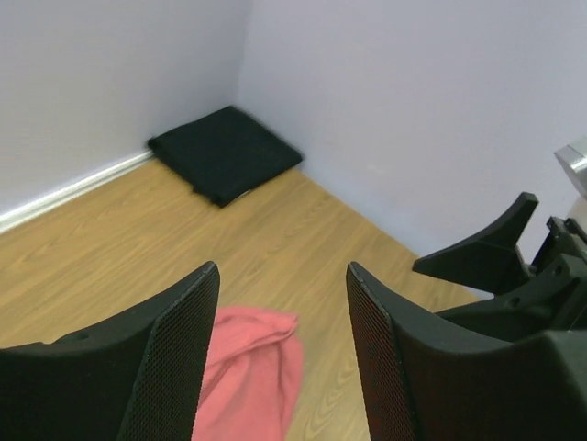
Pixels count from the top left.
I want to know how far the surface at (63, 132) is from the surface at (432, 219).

66.1 cm

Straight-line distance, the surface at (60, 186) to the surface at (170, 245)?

20.9 cm

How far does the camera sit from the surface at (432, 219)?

71.5 cm

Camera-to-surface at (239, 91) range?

82.8 cm

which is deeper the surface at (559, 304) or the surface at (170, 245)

the surface at (170, 245)

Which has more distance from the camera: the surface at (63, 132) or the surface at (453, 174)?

the surface at (453, 174)

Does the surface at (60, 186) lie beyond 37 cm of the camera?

yes

